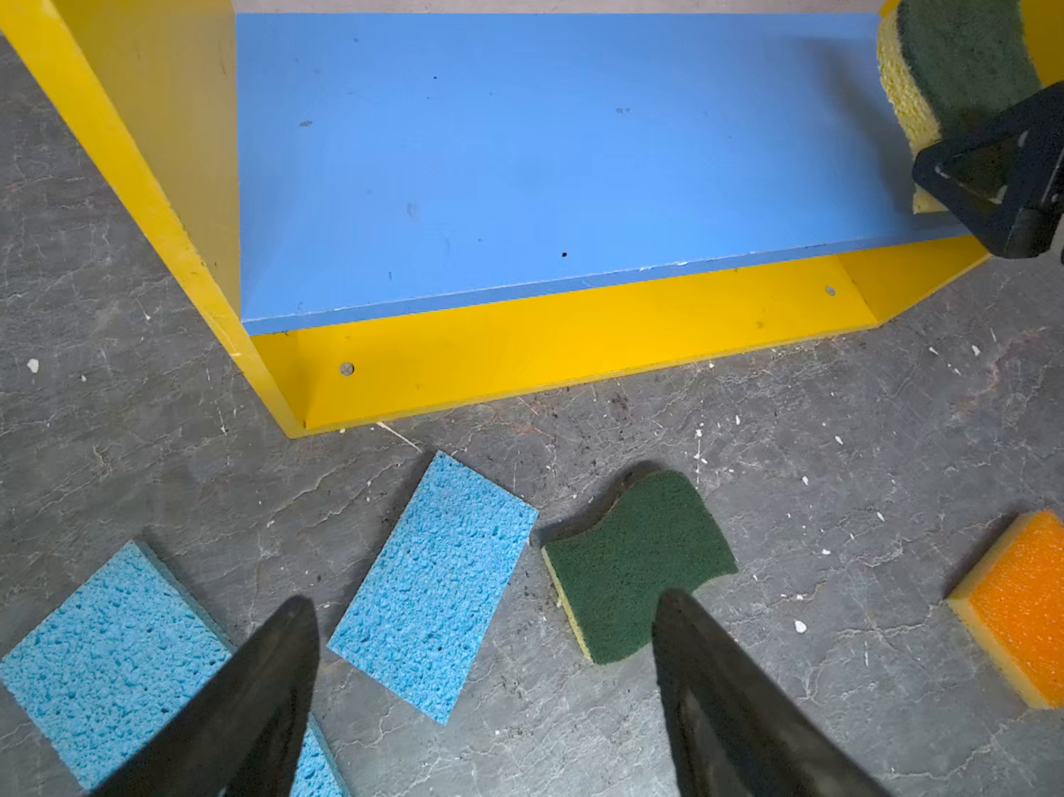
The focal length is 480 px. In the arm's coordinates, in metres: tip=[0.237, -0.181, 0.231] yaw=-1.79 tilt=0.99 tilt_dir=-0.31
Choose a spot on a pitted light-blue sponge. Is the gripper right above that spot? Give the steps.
Pitted light-blue sponge: at (415, 623)
Going straight down, the gripper lands at: (435, 640)
Offset right in the picture ≈ -0.012 m
Offset up in the picture ≈ 0.009 m
Picture right, in the arm's axes = (cos(yaw), sin(yaw)) = (cos(-1.79), sin(-1.79)) = (-0.217, -0.976)
Picture up, in the arm's axes = (-sin(yaw), cos(yaw)) = (0.976, -0.217)
Move = offset right × picture right + offset up × picture up = -0.012 × (-0.217, -0.976) + 0.009 × (0.976, -0.217) = (0.011, 0.010) m
New position = tip + move = (0.237, -0.181) + (0.011, 0.010) = (0.248, -0.171) m
Length of the move = √(0.011² + 0.010²) = 0.015 m
Lined up (within 0.02 m)? 0.015 < 0.02, so yes
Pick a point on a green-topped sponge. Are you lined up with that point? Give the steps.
Green-topped sponge: at (657, 546)
Going straight down, the gripper lands at: (435, 640)
Offset right in the picture ≈ 0.136 m
Offset up in the picture ≈ 0.049 m
Picture right, in the arm's axes = (cos(yaw), sin(yaw)) = (cos(-1.79), sin(-1.79)) = (-0.217, -0.976)
Picture up, in the arm's axes = (-sin(yaw), cos(yaw)) = (0.976, -0.217)
Move = offset right × picture right + offset up × picture up = 0.136 × (-0.217, -0.976) + 0.049 × (0.976, -0.217) = (0.018, -0.143) m
New position = tip + move = (0.237, -0.181) + (0.018, -0.143) = (0.255, -0.324) m
Length of the move = √(0.018² + (-0.143)²) = 0.144 m
Lined up (within 0.02 m)? 0.144 ≥ 0.02, so no
